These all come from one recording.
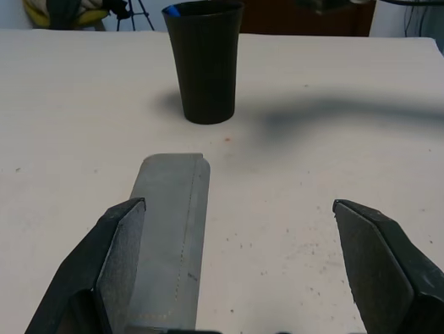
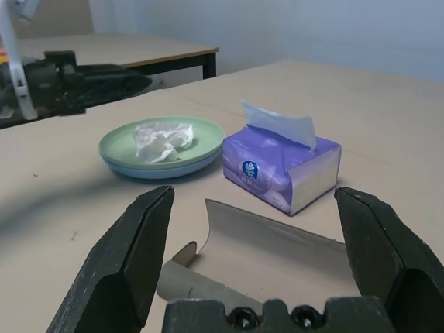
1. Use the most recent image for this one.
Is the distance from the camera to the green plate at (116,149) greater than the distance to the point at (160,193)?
yes
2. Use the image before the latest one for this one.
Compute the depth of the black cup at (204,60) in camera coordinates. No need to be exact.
0.32 metres
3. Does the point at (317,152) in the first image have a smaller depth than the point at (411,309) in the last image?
no
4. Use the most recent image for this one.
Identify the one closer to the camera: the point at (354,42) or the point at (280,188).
the point at (280,188)
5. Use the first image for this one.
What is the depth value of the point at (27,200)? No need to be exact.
0.28 metres
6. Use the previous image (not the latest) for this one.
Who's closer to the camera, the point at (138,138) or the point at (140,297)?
the point at (140,297)
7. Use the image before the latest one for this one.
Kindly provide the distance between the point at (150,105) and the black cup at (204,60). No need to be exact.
0.12 metres
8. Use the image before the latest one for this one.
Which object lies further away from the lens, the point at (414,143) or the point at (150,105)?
the point at (150,105)
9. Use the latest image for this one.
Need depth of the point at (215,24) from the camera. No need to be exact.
1.86 metres
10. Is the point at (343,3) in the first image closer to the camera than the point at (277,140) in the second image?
yes
